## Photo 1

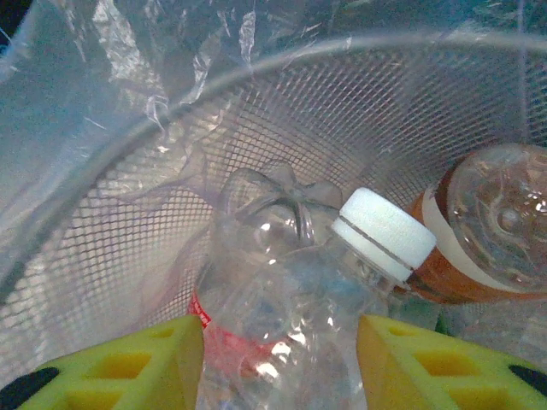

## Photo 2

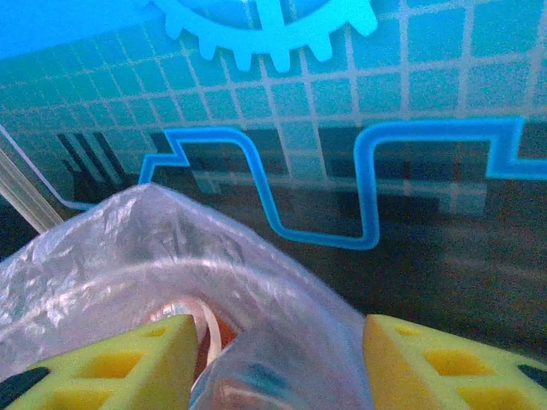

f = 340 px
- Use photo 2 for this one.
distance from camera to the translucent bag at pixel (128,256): 21 centimetres
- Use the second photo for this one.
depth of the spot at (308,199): 36 centimetres
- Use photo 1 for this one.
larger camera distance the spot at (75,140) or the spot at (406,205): the spot at (406,205)
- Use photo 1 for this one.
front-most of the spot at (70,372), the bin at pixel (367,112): the spot at (70,372)
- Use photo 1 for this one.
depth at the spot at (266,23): 11 centimetres
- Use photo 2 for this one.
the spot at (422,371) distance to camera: 6 centimetres
